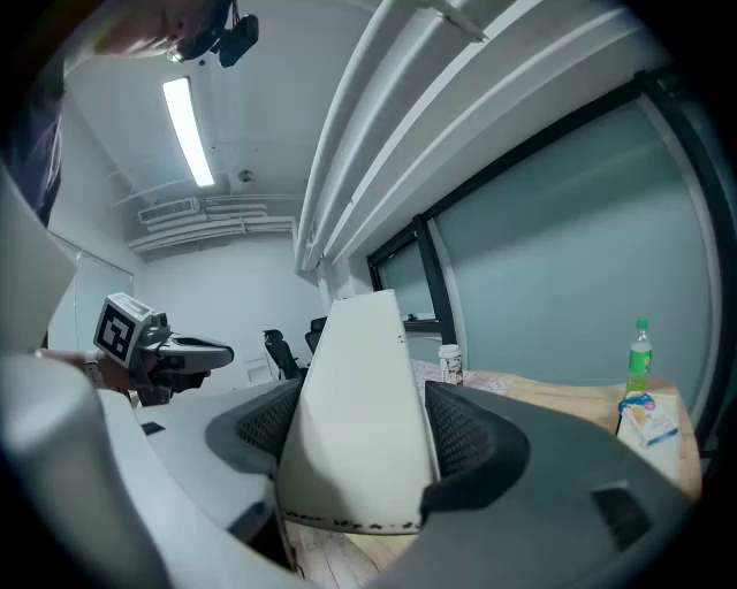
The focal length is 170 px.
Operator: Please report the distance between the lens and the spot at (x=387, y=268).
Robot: 192.5 cm
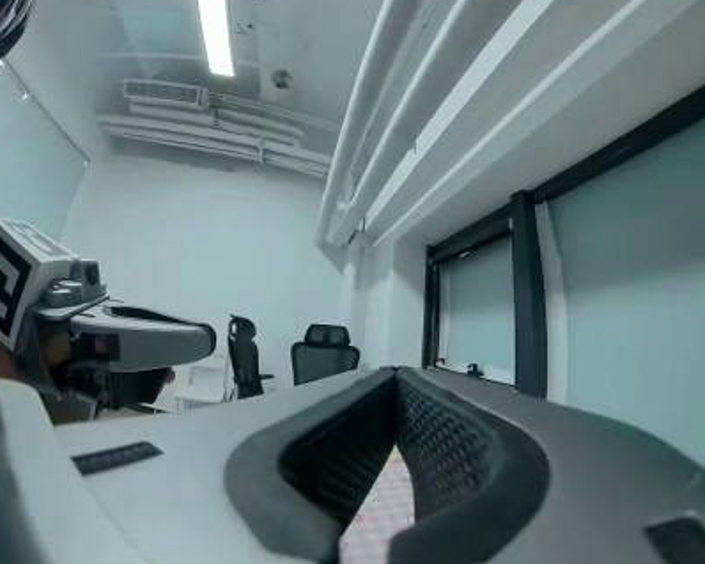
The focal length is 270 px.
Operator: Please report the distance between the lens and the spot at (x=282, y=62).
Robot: 179.4 cm
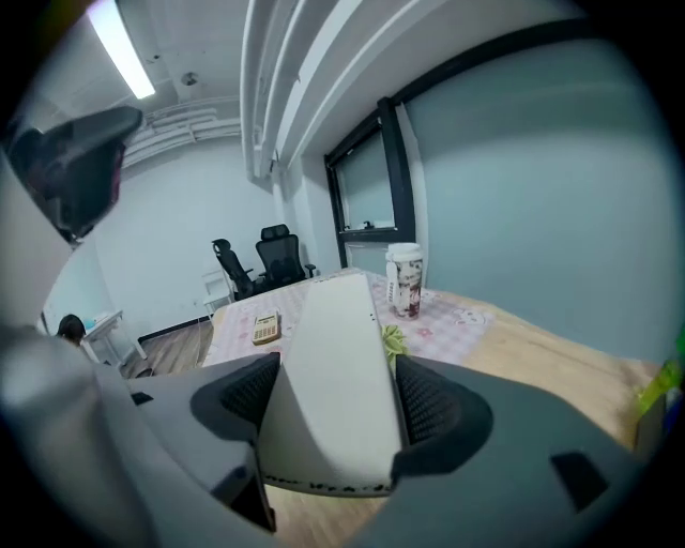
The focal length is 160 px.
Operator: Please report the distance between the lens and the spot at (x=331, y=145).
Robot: 124.0 cm
